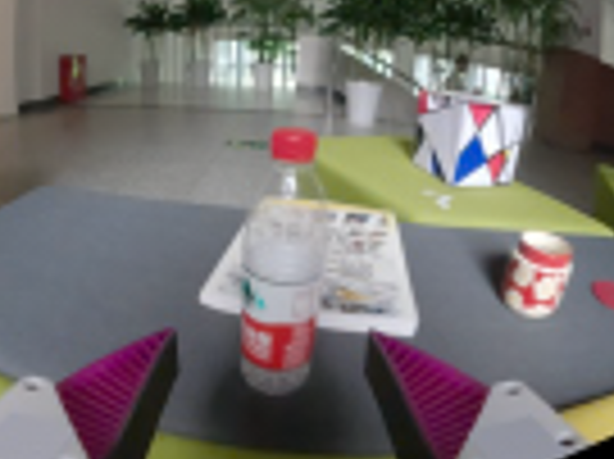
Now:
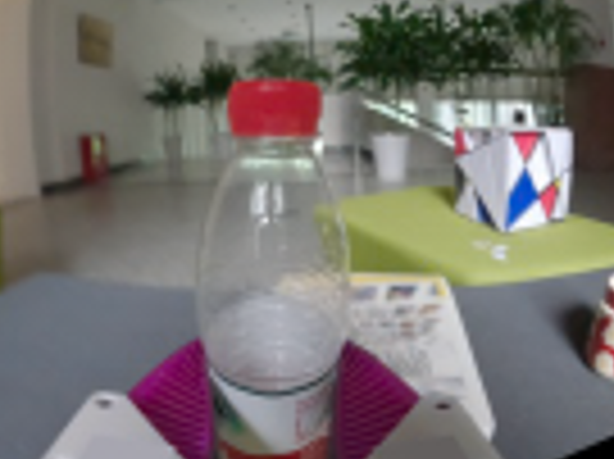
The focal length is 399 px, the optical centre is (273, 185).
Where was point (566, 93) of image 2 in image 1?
[542, 70]
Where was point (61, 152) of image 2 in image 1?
[41, 72]
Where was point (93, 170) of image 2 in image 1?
[69, 91]
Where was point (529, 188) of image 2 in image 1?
[479, 152]
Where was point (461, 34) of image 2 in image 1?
out of view
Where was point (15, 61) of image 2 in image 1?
out of view
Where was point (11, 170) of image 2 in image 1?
out of view
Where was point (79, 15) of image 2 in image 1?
out of view
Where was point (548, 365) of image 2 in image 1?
[467, 291]
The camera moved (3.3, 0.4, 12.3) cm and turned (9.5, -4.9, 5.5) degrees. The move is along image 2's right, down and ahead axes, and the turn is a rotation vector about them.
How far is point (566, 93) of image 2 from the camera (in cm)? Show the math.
Match in image 1: (542, 70)
Lens distortion: too large to triangulate
Depth by eye ≈ 368.3 cm
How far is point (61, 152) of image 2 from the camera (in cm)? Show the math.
Match in image 1: (41, 72)
Lens distortion: too large to triangulate
Depth by eye ≈ 425.5 cm
